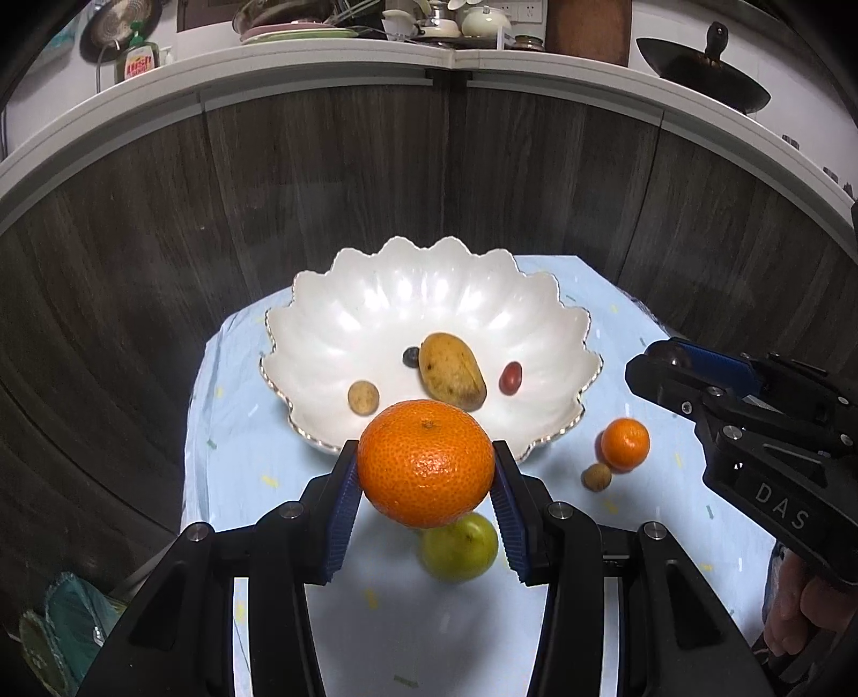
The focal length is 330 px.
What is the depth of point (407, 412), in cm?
10.5
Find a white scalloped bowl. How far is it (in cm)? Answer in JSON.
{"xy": [349, 320], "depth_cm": 33.2}
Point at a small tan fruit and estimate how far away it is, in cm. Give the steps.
Position in the image: (362, 393)
Endpoints: (363, 380), (363, 415)
Size in the image = 415 − 380 = 35 px
Actual size ≈ 2.8 cm
Distance = focal length × actual size / size in the image = 330 × 2.8 / 35 = 26.4 cm
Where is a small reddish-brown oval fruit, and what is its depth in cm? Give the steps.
Position in the image: (510, 378)
Endpoints: (505, 394), (516, 361)
Size in the image = √((516 − 505)² + (394 − 361)²) = 35 px
Actual size ≈ 3.2 cm
Distance = focal length × actual size / size in the image = 330 × 3.2 / 35 = 30.2 cm
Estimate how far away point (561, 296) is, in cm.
40.7
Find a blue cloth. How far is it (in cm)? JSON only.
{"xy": [389, 628], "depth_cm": 15.9}
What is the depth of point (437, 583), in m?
0.183
